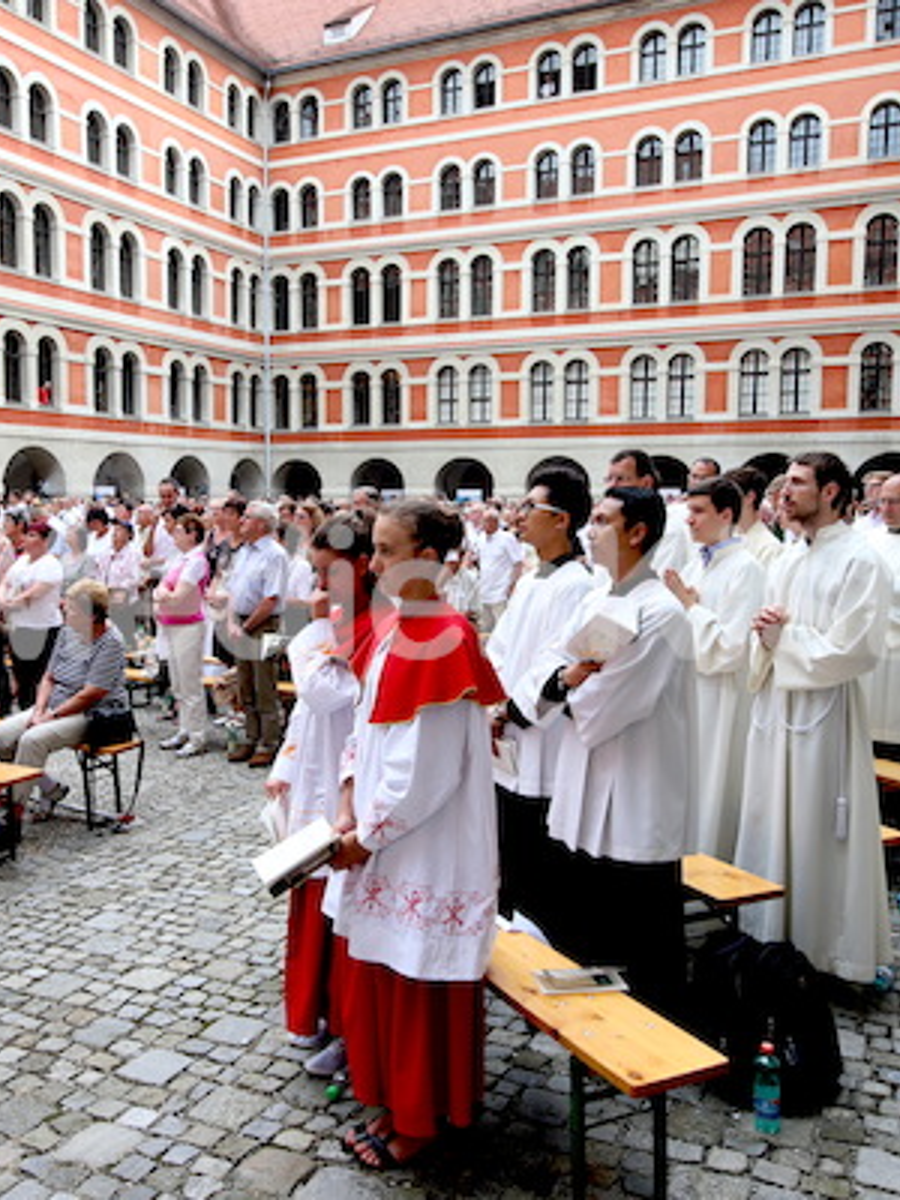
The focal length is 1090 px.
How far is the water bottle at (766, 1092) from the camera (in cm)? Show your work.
Edges: (767, 1039), (766, 1134)
True span ≈ 33.1 cm
Apparent span = sqrt((767 - 766)^2 + (1134 - 1039)^2) = 95 px
Depth = focal length * true span / apparent span = 1090 * 33.1 / 95 = 379.8 cm
